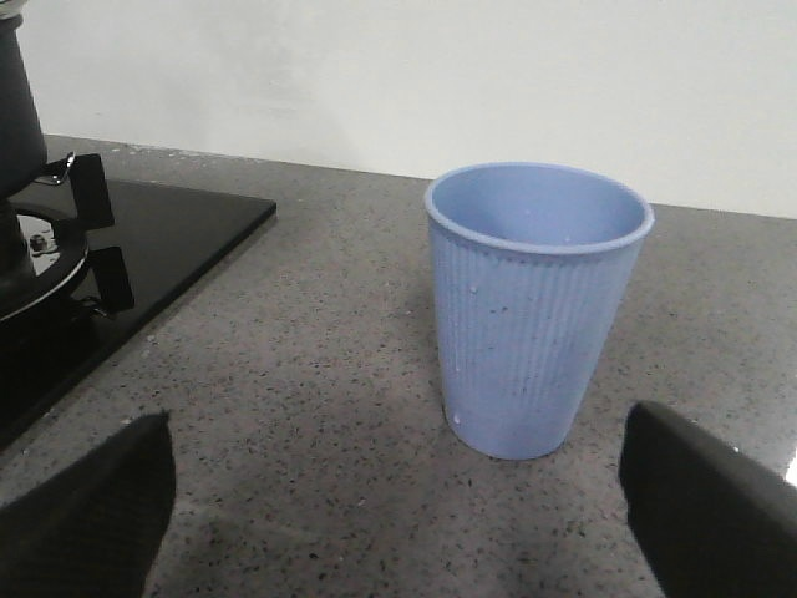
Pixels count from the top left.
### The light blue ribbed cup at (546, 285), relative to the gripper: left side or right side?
Right.

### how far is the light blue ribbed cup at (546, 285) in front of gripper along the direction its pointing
8.2 centimetres.

